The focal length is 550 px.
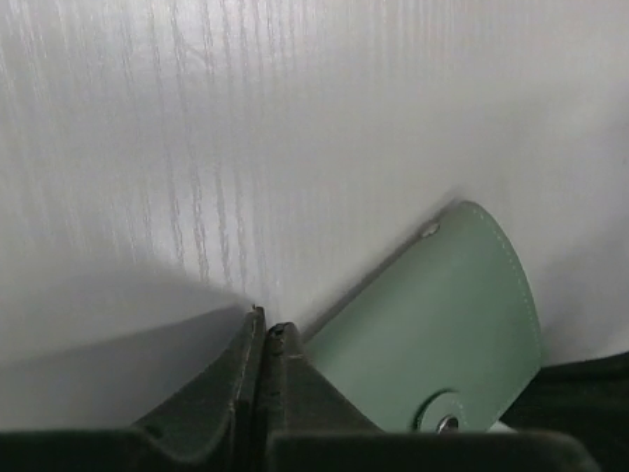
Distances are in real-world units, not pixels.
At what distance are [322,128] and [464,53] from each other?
2.20 inches

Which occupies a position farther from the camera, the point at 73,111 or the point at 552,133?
the point at 552,133

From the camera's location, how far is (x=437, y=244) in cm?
16.7

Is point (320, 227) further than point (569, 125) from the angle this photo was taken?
No

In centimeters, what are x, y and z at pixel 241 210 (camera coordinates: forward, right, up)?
(14.1, -1.9, 0.6)

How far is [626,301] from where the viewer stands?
25.9cm

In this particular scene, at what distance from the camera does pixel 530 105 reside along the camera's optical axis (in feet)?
0.64

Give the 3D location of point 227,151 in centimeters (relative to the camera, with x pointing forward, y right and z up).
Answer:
(13.6, -2.2, 2.1)

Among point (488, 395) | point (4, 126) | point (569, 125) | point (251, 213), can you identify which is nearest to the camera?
point (4, 126)

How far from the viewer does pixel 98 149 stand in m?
0.12

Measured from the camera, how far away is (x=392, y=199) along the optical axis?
0.17 meters

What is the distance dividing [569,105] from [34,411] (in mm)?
199

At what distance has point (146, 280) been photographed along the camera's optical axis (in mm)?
131

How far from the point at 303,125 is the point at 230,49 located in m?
0.03

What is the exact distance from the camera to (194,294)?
138mm

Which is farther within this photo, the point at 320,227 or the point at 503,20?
the point at 503,20

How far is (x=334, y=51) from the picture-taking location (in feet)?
0.48

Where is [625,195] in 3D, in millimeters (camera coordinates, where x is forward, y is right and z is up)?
(238, 133, 17)

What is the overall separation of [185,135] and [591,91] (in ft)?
0.52

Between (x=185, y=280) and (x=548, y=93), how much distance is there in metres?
0.14

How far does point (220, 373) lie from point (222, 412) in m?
0.02

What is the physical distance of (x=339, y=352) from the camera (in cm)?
14.9

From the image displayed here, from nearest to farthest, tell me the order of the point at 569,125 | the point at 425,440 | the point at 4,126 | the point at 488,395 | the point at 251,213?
the point at 425,440
the point at 4,126
the point at 251,213
the point at 488,395
the point at 569,125
